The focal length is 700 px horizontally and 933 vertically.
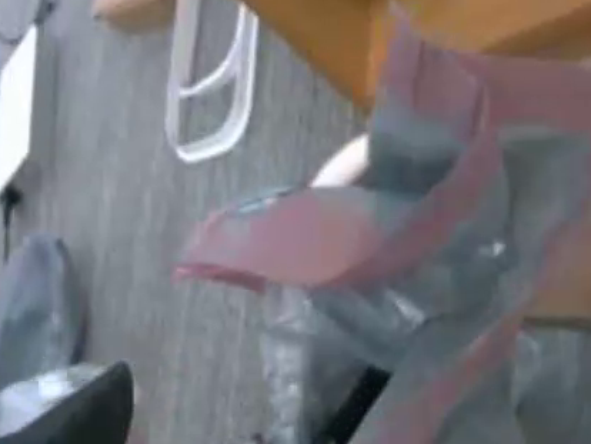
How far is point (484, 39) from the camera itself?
21.98 inches

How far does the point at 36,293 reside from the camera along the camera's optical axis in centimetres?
103.4

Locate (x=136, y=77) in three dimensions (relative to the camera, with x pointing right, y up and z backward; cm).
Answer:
(-23.9, 16.3, -109.9)

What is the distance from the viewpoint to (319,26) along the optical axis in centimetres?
62.2

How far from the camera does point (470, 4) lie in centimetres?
57.6

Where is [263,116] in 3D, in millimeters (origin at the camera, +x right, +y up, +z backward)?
(-35, 94, -851)

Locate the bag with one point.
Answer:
(468, 359)

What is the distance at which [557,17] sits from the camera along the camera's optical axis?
51.8 centimetres

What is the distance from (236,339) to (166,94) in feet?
1.144

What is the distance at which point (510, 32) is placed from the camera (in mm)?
542

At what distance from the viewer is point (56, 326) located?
1.031m

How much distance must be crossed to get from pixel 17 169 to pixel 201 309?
0.610 m

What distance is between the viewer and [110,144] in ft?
3.637
